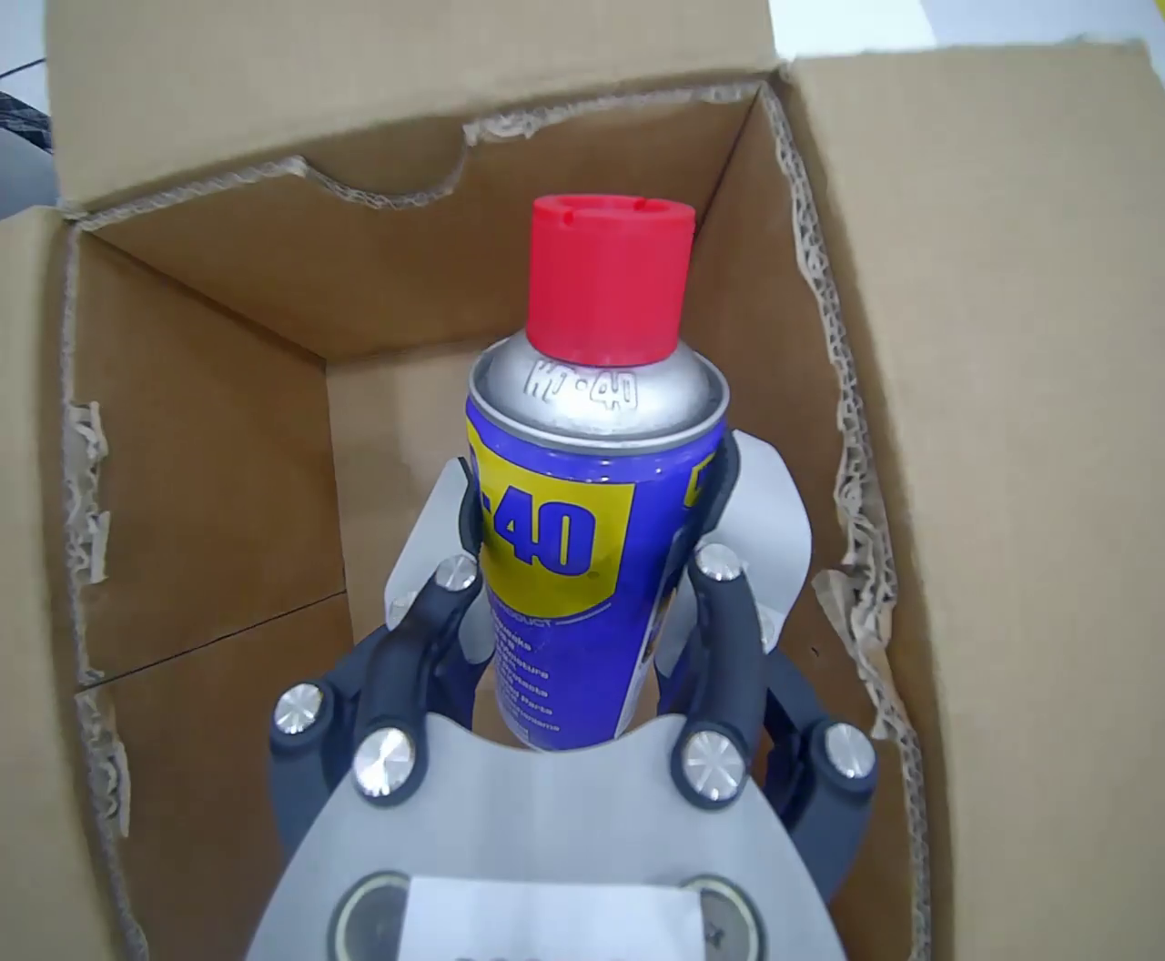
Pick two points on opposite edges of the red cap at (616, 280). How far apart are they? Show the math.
Actual span ≈ 3.0 cm
Edge pixels: (529, 276), (685, 284)
Span in the image = √((685 - 529)² + (284 - 276)²) = 156 px
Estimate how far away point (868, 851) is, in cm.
11.4
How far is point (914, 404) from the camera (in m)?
0.10
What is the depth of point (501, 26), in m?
0.12
